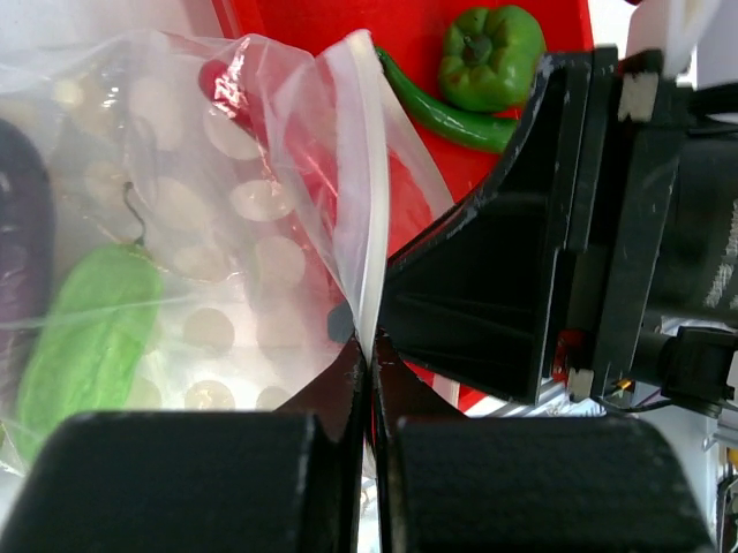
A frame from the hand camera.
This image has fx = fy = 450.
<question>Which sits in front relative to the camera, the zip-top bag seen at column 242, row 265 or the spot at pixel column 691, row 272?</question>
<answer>The spot at pixel column 691, row 272.</answer>
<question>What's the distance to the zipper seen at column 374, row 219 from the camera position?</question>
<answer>14.0 centimeters.</answer>
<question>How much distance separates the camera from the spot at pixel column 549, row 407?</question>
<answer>49.6 centimeters.</answer>
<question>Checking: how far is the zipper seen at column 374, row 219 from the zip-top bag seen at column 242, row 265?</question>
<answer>17.8 centimeters.</answer>
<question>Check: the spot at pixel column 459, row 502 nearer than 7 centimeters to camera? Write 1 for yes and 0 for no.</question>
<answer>1</answer>
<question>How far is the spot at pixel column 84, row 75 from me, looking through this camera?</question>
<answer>24.9 centimeters.</answer>
